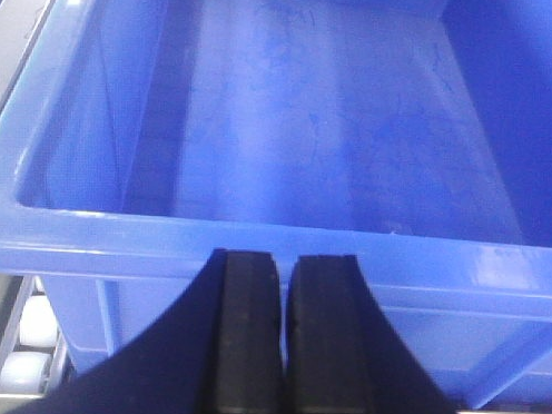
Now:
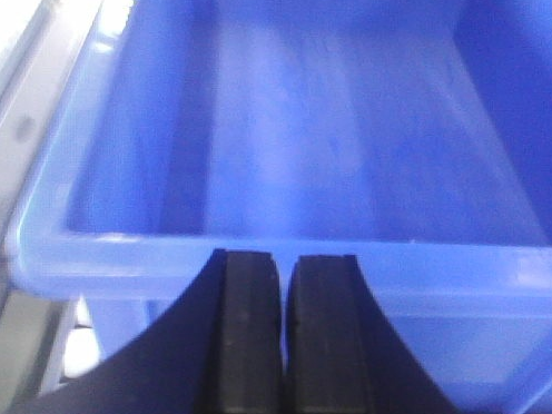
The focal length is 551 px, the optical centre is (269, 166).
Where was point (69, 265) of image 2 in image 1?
[24, 238]
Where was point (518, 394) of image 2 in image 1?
[484, 383]
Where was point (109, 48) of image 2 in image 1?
[79, 2]
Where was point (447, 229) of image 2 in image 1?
[423, 214]
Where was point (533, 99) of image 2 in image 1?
[519, 88]
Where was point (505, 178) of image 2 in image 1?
[483, 166]
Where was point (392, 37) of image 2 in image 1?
[380, 12]
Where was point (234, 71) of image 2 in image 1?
[216, 36]
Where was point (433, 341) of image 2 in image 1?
[404, 332]
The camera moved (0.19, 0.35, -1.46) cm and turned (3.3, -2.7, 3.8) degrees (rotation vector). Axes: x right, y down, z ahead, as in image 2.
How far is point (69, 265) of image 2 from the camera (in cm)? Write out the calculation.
In image 1: (24, 238)
Lens distortion: small
Without the rotation = (24, 238) rotated by (-3.3, 2.7, -3.8) degrees = (58, 284)
Parallax in y = 284 - 265 = 19 px
Pixels from centre = 284 - 166 = 118 px
Depth = (focal length * move down - pixels from centre * move ahead) / parallax = (551 * 0.35 - 118 * (-1.46)) / 19 = (192.85 - (-172.28)) / 19 = 365.13 / 19 = 19.2 cm
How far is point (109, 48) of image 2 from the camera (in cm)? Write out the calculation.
In image 1: (79, 2)
Lens distortion: small
Without the rotation = (79, 2) rotated by (-3.3, 2.7, -3.8) degrees = (101, 50)
Parallax in x = 101 - 109 = -8 px, too small to triangulate
Estimated depth ~ 29.4 cm
